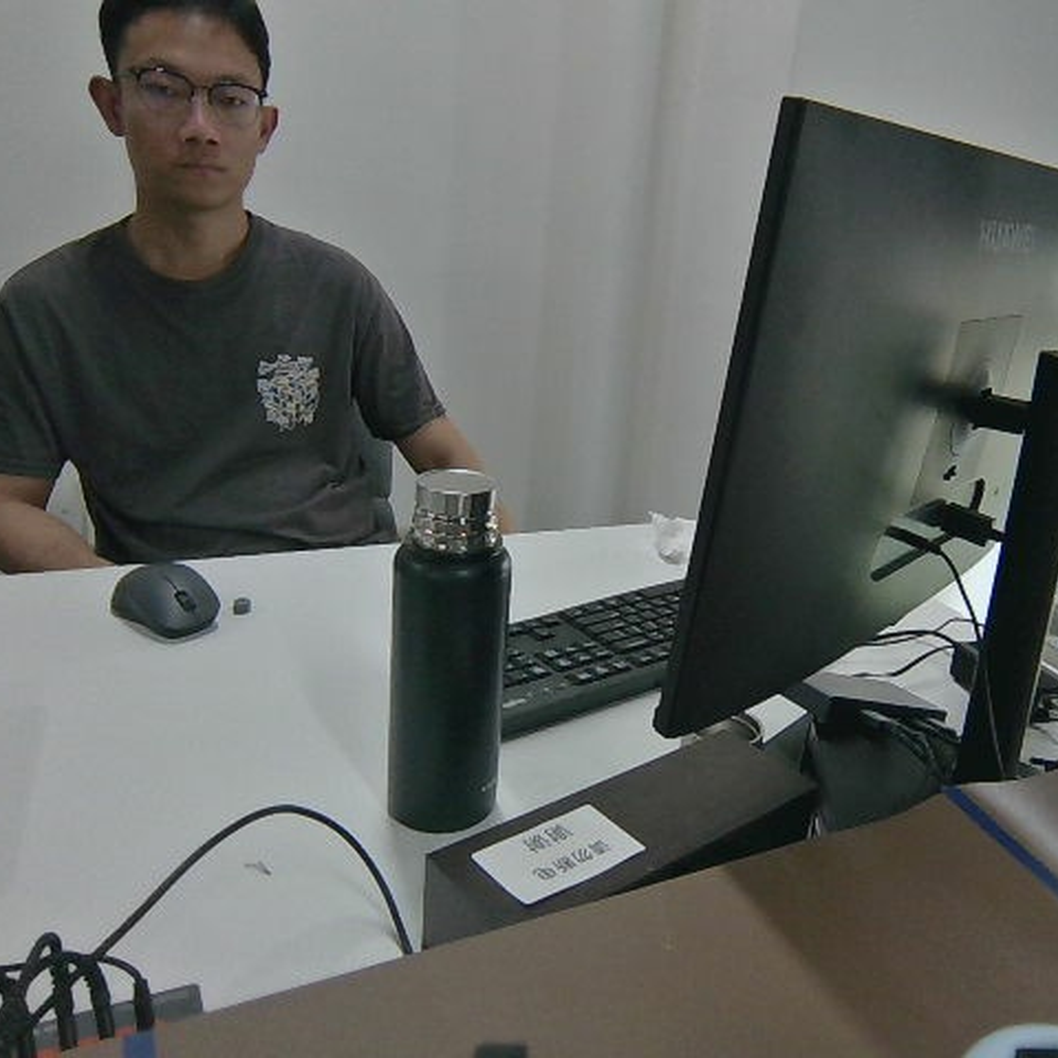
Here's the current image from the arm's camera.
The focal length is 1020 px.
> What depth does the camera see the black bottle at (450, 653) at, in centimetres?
About 60.6 cm
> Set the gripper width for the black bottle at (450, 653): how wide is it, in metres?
About 0.067 m
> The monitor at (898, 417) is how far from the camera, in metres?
About 0.591 m
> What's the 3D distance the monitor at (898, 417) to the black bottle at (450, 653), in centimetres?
About 29.8 cm
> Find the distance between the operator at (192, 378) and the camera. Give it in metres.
About 1.246 m
